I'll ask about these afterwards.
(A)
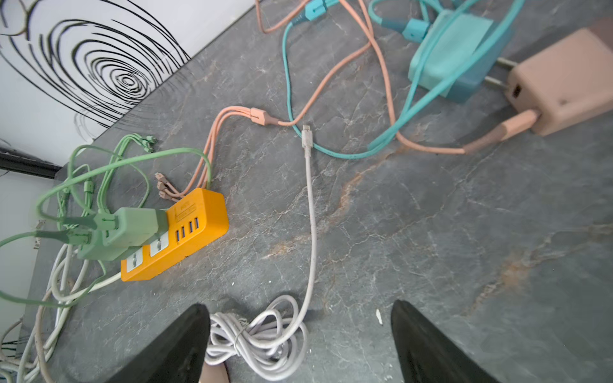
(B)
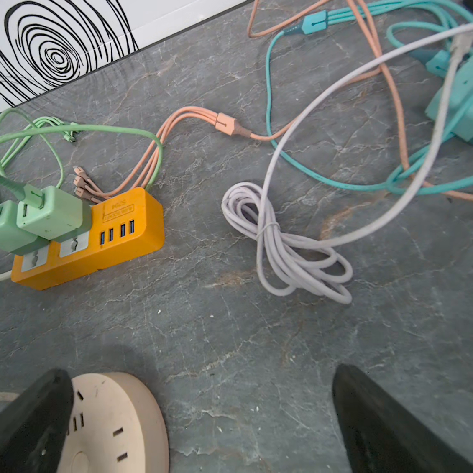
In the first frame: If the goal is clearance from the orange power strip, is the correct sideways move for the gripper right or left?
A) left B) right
B
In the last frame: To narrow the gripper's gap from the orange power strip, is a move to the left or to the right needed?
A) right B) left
B
